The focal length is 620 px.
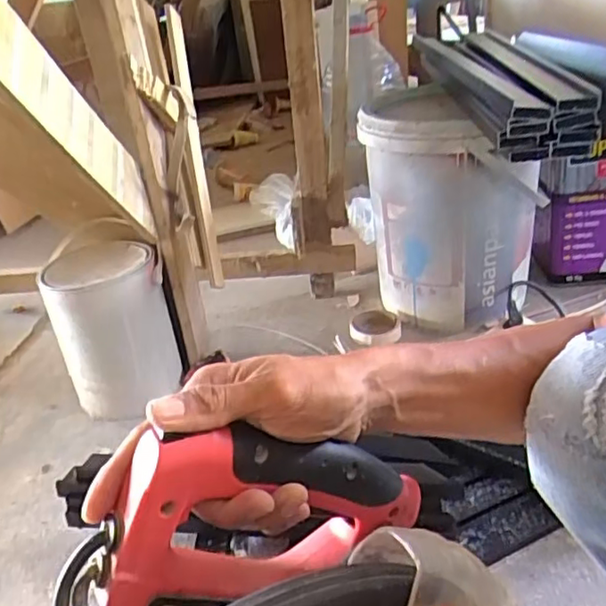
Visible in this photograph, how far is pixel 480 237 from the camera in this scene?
97.0 cm

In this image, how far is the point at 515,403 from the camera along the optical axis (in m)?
0.415

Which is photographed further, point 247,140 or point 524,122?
point 247,140

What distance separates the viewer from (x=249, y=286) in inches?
49.68

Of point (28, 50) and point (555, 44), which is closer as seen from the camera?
point (28, 50)

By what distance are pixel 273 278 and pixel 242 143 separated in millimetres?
1094

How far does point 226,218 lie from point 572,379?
4.261 ft

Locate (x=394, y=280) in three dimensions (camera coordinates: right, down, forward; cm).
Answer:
(15.8, -3.9, 107.9)

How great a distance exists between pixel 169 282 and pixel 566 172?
0.660 metres

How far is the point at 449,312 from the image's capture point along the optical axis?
3.447 ft

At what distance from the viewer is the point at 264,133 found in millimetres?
2274

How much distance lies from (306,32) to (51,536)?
0.799 metres

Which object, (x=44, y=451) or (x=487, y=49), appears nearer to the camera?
(x=44, y=451)

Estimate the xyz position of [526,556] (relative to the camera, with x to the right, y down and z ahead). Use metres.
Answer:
(0.242, 0.275, 0.675)

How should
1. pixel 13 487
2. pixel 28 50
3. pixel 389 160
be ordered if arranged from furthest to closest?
1. pixel 389 160
2. pixel 13 487
3. pixel 28 50

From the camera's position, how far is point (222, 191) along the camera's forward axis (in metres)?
1.847

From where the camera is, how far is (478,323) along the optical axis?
105.3 cm

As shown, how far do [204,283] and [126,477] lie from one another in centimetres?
93.5

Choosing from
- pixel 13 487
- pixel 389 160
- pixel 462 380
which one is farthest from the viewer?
pixel 389 160

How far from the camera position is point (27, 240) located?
1.756 m

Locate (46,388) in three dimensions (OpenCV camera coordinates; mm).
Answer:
(-439, 146, 1064)

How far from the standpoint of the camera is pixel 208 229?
0.916 m

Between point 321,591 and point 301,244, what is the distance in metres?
0.913
